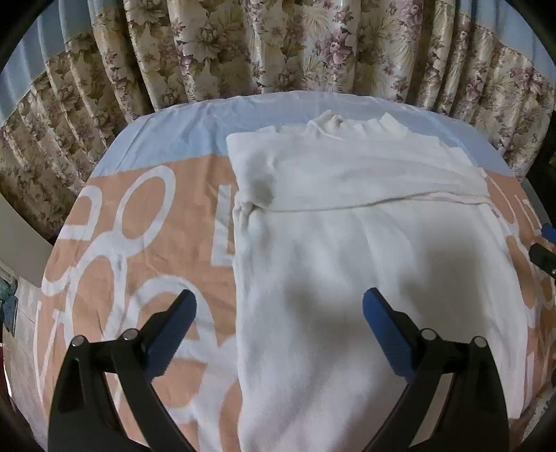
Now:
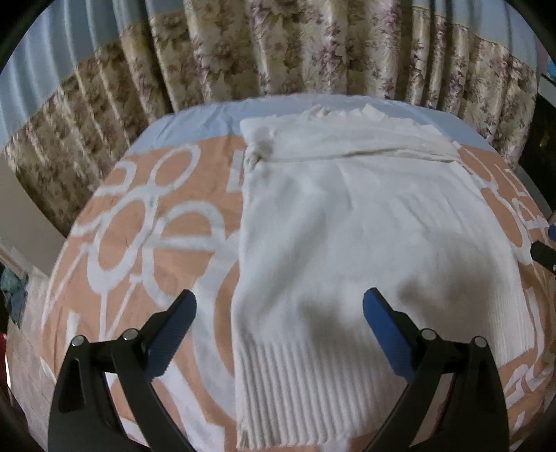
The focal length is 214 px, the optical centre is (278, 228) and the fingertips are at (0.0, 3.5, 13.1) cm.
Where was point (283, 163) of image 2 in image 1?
[286, 215]
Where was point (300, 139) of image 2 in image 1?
[308, 176]
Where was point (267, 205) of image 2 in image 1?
[270, 304]
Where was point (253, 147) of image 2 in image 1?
[247, 193]
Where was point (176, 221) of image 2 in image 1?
[152, 305]
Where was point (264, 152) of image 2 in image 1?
[261, 200]
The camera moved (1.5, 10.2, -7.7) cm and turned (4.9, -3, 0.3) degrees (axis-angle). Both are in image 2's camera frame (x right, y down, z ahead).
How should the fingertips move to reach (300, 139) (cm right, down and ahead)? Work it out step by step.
Match in image 1: (308, 176)
Lens distortion: too large to triangulate
Estimated depth ≈ 32.1 cm
Right of the camera ≈ 3.5 cm
Down from the camera ≈ -14.2 cm
From the fingertips = (right, down, depth) − fingertips = (3.5, -14.2, 32.1) − (0.0, 3.5, 13.1) = (3.5, -17.7, 19.0) cm
If I closed now, would that point be between the fingertips? no
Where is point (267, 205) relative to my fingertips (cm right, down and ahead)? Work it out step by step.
Match in image 1: (270, 304)
Lens distortion: small
Without the rotation = (270, 304) rotated by (-4.9, 3, -0.3) degrees = (282, 325)
Disparity in y = 325 − 205 = 120 px
Pixels from centre = 325 − 228 = 97 px
Depth = (focal length × move down − pixels from centre × move ahead) / disparity = (214 × 10.2 − 97 × (-7.7)) / 120 = (2182.8 − (-746.9)) / 120 = 2929.7 / 120 = 24.4 cm
Right of the camera = (x − centre x) × depth / focal length = (267 − 278) × 24.4 / 214 = -1.3 cm
Down from the camera = (y − centre y) × depth / focal length = (205 − 228) × 24.4 / 214 = -2.6 cm
From the fingertips = (right, down, depth) − fingertips = (-1.3, -2.6, 24.4) − (0.0, 3.5, 13.1) = (-1.3, -6.1, 11.3) cm
If I closed now, would that point be between the fingertips? no
